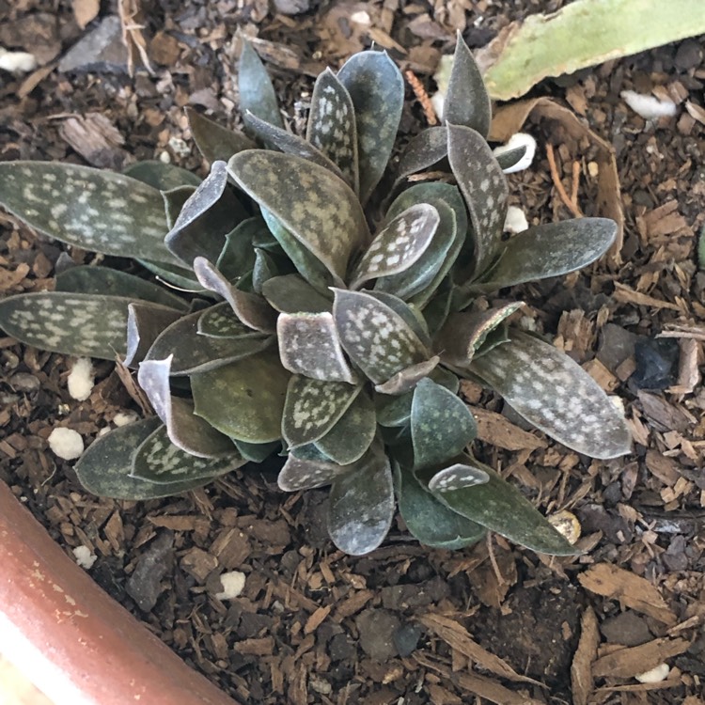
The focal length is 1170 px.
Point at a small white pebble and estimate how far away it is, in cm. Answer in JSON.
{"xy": [649, 105], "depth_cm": 21.8}
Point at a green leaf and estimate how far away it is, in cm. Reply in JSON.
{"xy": [556, 395], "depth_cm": 18.4}
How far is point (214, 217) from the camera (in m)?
0.188
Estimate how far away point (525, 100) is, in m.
0.215
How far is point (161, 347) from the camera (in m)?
0.176
